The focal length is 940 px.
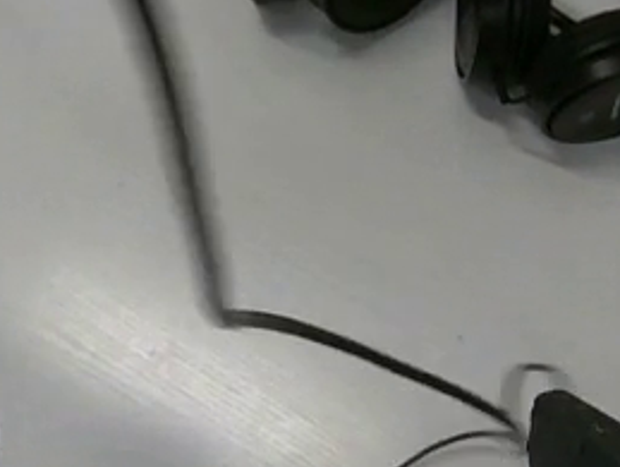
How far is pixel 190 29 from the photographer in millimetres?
504

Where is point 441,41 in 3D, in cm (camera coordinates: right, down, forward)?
(6.6, -9.6, 48.1)

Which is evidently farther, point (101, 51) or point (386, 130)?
point (101, 51)

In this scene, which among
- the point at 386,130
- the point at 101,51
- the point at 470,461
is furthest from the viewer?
the point at 101,51

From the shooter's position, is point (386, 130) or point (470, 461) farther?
point (386, 130)

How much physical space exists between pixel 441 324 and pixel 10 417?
20.6 cm

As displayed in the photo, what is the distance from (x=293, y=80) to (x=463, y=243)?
0.403ft

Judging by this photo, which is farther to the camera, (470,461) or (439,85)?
(439,85)

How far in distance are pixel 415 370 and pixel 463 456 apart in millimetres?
43

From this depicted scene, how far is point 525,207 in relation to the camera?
0.442m

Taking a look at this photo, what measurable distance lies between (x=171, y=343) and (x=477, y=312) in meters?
0.142

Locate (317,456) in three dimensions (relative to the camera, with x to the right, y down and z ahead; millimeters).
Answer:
(3, 98, 410)

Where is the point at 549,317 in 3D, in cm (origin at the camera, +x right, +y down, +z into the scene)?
(10.7, 3.8, 42.0)

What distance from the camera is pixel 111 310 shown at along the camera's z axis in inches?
17.69

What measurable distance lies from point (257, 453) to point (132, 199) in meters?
0.143

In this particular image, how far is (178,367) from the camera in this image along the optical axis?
43.4cm

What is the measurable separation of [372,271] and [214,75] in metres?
0.137

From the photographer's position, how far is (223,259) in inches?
17.76

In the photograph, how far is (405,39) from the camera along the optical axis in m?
0.484

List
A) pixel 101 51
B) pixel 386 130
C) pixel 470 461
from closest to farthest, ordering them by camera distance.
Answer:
pixel 470 461 < pixel 386 130 < pixel 101 51

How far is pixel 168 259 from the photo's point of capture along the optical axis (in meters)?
0.455

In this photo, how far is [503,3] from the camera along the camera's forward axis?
41.3 cm

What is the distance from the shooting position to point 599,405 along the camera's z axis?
403 mm
